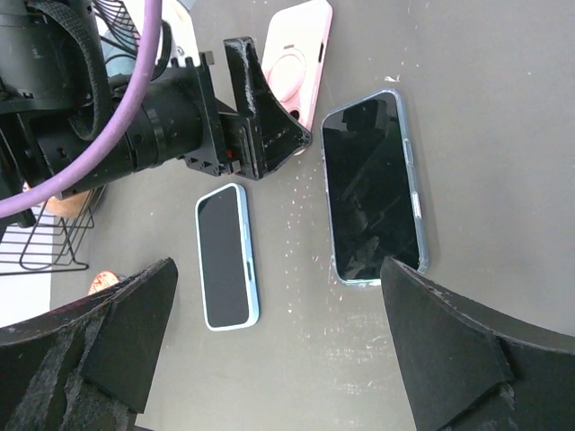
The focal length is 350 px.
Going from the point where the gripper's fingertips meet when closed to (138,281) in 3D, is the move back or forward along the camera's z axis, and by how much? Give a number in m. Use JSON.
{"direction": "back", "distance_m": 0.037}

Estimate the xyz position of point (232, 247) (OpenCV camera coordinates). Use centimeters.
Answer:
(-5.8, 3.0, 37.2)

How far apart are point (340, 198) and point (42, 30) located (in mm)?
217

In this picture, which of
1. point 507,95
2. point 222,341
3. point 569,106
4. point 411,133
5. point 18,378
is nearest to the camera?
point 18,378

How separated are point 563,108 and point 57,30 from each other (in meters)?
0.281

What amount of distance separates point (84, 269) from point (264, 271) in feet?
1.457

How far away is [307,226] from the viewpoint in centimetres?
32.6

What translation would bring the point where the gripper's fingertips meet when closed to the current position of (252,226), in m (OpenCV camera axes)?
(-0.034, -0.011, 0.223)

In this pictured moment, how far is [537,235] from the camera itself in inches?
8.39

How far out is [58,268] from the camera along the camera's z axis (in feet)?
2.371

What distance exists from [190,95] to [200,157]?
0.050m

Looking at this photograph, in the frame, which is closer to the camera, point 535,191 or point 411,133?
point 535,191

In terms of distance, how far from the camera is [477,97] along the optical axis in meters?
0.244

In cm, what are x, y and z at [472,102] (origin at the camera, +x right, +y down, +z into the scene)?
(13.0, -8.1, 24.6)

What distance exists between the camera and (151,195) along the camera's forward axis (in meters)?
0.511

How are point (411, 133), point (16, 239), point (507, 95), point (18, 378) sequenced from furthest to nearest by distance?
1. point (16, 239)
2. point (411, 133)
3. point (507, 95)
4. point (18, 378)

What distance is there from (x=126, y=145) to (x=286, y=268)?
18.0cm

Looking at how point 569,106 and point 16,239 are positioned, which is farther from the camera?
point 16,239

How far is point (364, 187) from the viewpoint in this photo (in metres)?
0.281

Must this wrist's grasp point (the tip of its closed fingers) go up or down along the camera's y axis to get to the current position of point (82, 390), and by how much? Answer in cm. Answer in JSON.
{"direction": "down", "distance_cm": 1.9}

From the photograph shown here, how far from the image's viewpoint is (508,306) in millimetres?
219

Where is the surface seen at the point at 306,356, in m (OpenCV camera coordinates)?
(0.017, 0.122, 0.311)

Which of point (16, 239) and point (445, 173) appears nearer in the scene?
point (445, 173)

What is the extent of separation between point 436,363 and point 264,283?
0.263 m

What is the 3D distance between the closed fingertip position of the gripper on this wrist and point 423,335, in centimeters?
6.4

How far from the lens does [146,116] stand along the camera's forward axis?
0.229 m

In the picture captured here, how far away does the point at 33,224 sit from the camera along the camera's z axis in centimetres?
20.0
